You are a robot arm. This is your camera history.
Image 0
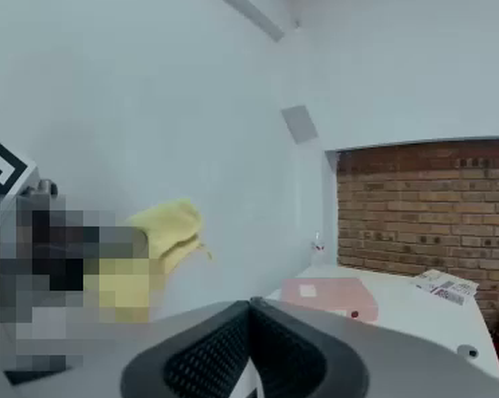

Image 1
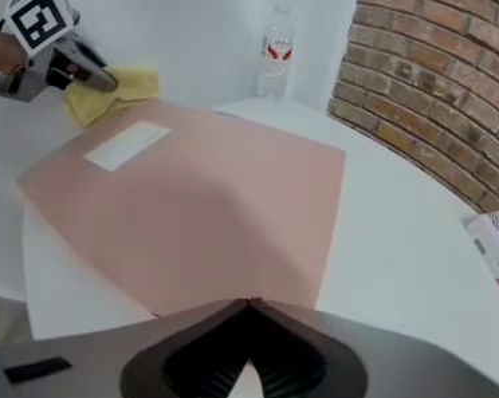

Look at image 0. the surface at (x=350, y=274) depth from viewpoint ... 93.4 cm
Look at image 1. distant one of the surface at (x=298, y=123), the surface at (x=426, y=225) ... The surface at (x=298, y=123)
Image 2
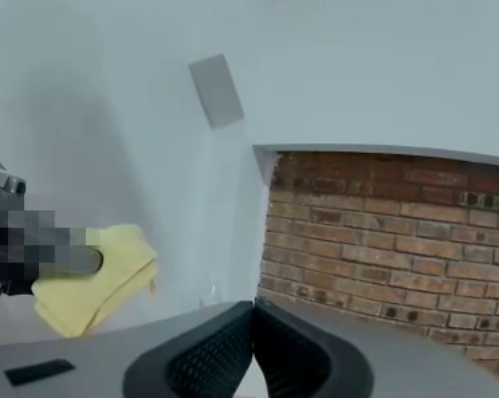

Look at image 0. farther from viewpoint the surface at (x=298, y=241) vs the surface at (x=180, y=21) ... The surface at (x=298, y=241)
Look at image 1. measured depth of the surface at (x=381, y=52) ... 42.8 cm
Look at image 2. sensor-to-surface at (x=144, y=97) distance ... 48.6 cm
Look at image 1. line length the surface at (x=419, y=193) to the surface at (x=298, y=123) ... 26.5 cm
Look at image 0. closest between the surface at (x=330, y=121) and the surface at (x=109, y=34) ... The surface at (x=109, y=34)
